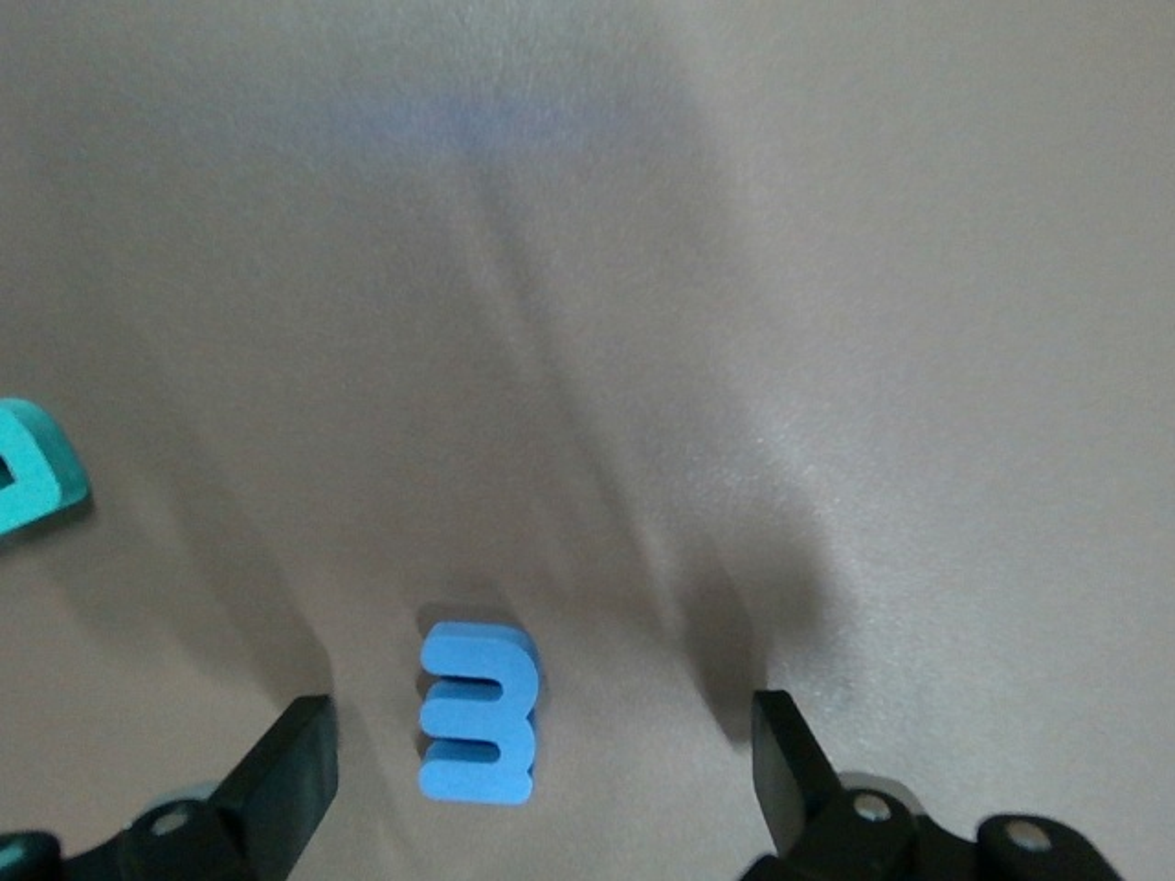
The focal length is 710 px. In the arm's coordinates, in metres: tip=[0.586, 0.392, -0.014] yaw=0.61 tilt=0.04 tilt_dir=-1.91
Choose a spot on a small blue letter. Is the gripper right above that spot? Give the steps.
Small blue letter: at (480, 711)
Spot straight below the gripper: (544, 701)
Offset right in the picture: about -0.011 m
Offset up in the picture: about 0.008 m
Picture right, in the arm's axes = (cos(yaw), sin(yaw)) = (cos(0.61), sin(0.61)) = (0.820, 0.573)
Picture up, in the arm's axes = (-sin(yaw), cos(yaw)) = (-0.573, 0.820)
Move = offset right * picture right + offset up * picture up = -0.011 * (0.820, 0.573) + 0.008 * (-0.573, 0.820) = (-0.014, 0.000) m
Target = tip + move = (0.586, 0.392) + (-0.014, 0.000) = (0.572, 0.392) m
Length of the move = sqrt((-0.014)^2 + 0.000^2) = 0.014 m
Lined up (within 0.02 m)? 0.014 < 0.02, so yes
